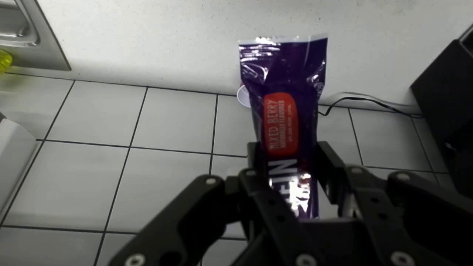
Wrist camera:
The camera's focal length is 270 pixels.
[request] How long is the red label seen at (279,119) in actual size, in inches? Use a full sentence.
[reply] The span of the red label seen at (279,119) along its longest direction is 1.4 inches.
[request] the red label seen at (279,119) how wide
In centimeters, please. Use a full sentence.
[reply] The true width of the red label seen at (279,119) is 1.9 centimeters.
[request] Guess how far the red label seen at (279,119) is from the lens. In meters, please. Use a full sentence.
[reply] The estimated depth of the red label seen at (279,119) from the camera is 0.148 meters.
